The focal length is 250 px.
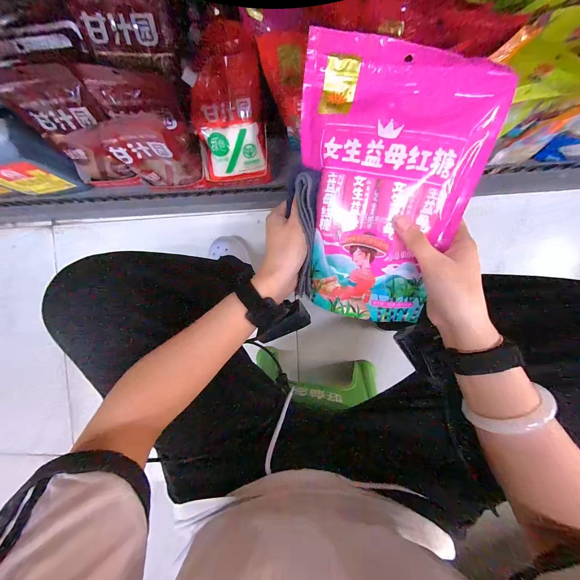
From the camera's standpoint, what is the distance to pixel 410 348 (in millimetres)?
282

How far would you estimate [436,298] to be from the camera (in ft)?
0.79

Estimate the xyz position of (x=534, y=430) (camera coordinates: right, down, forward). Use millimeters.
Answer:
(220, 127, 225)

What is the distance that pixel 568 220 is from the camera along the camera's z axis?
2.215ft

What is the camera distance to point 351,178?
24.8 cm

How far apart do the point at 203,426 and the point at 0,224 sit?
103.8cm

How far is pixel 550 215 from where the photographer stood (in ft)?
2.28

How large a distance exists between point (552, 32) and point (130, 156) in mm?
648

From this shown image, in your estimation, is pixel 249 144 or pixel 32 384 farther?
pixel 32 384

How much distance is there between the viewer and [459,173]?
0.24 meters

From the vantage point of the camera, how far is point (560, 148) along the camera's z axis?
471mm

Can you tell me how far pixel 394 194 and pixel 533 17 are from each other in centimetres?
34.2

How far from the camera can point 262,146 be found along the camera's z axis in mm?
510

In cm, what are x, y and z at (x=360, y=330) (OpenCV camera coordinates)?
(21.1, 12.0, 74.4)

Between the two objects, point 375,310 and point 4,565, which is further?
point 375,310

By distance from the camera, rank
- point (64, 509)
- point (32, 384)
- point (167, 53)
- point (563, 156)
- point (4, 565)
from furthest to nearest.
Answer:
1. point (32, 384)
2. point (563, 156)
3. point (167, 53)
4. point (64, 509)
5. point (4, 565)

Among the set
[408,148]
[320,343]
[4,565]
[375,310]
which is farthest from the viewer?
[320,343]

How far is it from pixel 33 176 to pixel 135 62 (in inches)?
13.44

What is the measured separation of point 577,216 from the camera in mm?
662

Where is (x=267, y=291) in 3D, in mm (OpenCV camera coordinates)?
(-24, 1, 266)

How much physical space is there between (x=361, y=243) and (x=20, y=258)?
1.31 metres

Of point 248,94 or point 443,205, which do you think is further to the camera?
point 248,94

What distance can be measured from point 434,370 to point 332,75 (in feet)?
1.03
